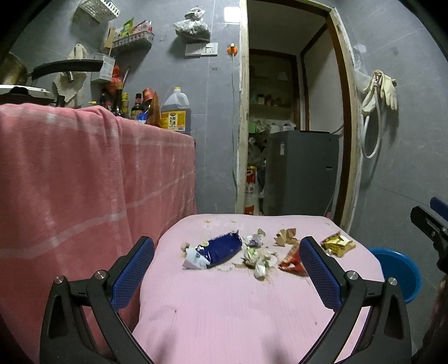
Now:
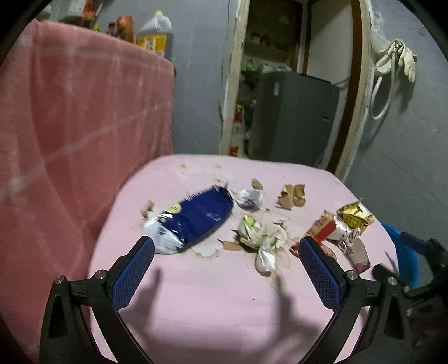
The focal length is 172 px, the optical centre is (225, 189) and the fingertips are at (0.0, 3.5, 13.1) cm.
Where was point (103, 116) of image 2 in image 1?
[153, 184]
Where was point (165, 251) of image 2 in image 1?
[199, 267]
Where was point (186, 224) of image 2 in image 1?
[212, 252]
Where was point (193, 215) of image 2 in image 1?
[216, 247]
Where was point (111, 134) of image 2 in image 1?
[158, 196]
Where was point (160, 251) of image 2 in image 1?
[196, 266]
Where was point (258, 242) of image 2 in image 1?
[255, 261]
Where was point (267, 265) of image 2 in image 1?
[260, 272]
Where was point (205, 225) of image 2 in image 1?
[224, 253]
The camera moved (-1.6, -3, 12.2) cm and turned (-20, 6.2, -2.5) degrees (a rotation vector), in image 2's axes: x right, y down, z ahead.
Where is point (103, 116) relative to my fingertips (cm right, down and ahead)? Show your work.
In image 1: (153, 184)
Lens distortion: too large to triangulate
Depth ≈ 17.5 cm
Right of the camera ≈ -16.6 cm
Down from the camera ≈ -9.9 cm
Offset = (right, down, depth) − fingertips = (-16.6, -9.9, 17.5) − (0.0, 3.5, 13.1) = (-16.6, -13.4, 4.4) cm
Between the fingers? no
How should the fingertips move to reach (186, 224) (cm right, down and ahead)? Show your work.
In image 1: (212, 252)
Lens distortion: too large to triangulate
Depth ≈ 16.4 cm
Right of the camera ≈ -3.9 cm
Down from the camera ≈ 3.5 cm
Offset = (right, down, depth) − fingertips = (-3.9, 3.5, 16.4) − (0.0, 3.5, 13.1) = (-3.9, 0.0, 3.3) cm
Between the fingers? no
